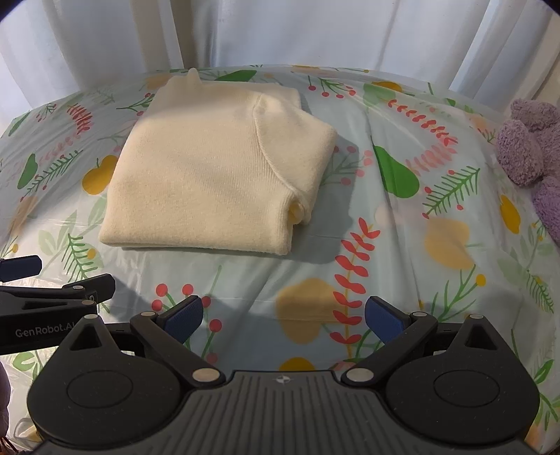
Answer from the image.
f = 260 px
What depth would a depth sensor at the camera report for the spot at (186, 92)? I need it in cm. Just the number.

32.5

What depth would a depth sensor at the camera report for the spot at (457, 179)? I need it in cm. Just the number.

30.1

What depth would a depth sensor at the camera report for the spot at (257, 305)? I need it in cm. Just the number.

22.1

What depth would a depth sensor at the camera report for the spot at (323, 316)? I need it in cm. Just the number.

21.8

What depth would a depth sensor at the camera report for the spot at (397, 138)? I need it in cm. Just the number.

33.6

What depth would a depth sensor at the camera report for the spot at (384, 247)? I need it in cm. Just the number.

25.3

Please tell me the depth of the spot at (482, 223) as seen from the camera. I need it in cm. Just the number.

26.4

